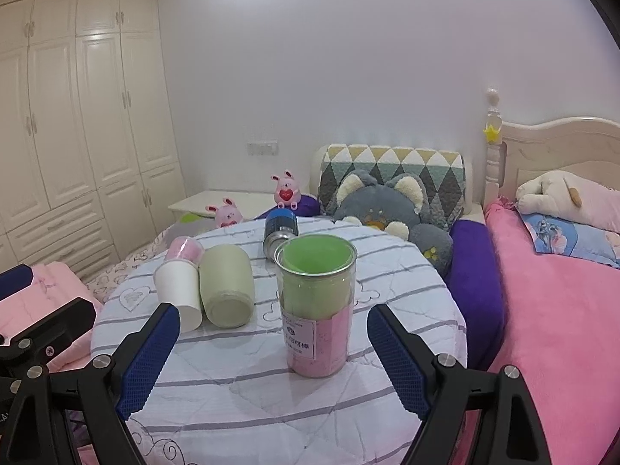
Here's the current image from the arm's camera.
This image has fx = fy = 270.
Checking: how far is the green cup @ (328, 276) from my camera right now?
About 7.4 inches.
Which is further off, the striped quilt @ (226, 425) or the white paper cup @ (176, 278)?
the white paper cup
Q: distance between the pink cup @ (188, 249) and the striped quilt @ (226, 425)?
Roughly 12.0 inches in a straight line.
width check, the green cup @ (328, 276) vs 3 inches: is it wider
Write 1 for yes and 0 for no.
0
